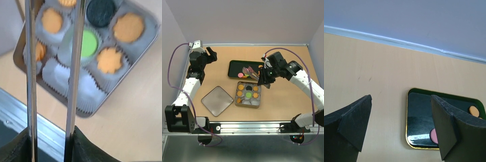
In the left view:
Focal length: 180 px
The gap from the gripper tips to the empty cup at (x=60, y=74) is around 22 cm.
